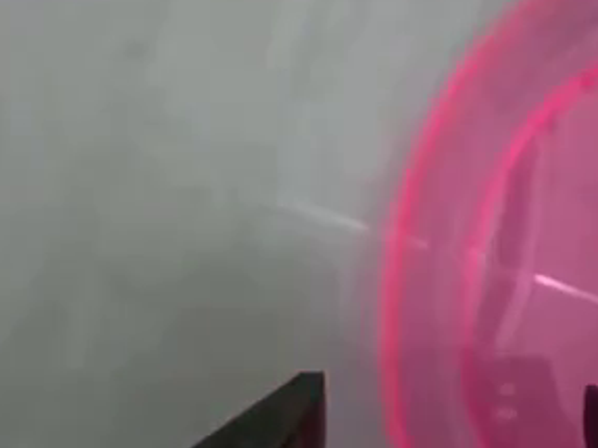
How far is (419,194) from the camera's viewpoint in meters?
0.135

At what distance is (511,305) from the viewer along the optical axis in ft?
0.432

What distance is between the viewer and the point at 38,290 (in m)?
0.129

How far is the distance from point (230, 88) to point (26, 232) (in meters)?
0.046

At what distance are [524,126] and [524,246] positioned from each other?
25mm

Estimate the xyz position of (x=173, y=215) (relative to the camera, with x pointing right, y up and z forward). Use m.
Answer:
(-0.023, 0.001, 0.132)

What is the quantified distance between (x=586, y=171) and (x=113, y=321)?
0.099 meters

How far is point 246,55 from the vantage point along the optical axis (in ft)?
0.449

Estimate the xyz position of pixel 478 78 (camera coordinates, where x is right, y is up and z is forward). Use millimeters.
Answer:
(37, 30, 138)

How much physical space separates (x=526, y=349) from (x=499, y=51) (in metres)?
0.062

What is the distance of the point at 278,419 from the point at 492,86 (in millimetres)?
87

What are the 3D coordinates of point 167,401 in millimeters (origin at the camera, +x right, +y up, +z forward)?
(-24, -33, 127)

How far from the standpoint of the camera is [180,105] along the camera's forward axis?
13.5 cm

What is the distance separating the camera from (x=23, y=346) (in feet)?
0.419

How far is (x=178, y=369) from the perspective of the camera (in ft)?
0.420

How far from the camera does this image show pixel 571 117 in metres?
0.138

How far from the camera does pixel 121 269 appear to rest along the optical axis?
130 millimetres
